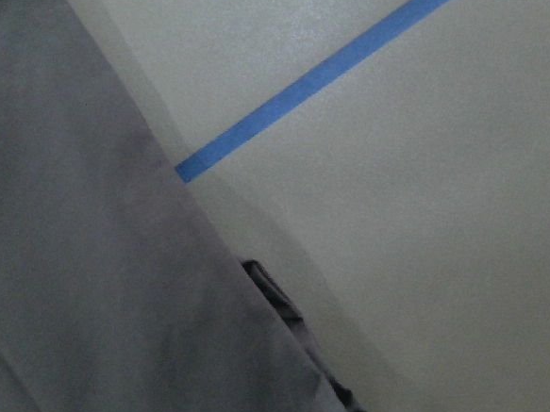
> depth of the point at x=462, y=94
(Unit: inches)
Approximately 6.8 in
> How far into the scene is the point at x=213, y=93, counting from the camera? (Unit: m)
Approximately 0.200 m
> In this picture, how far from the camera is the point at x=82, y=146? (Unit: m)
Approximately 0.209 m
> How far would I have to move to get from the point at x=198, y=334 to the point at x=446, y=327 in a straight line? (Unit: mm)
Approximately 97 mm
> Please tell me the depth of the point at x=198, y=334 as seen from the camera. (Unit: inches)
Approximately 7.1 in
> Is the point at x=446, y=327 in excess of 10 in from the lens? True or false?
False
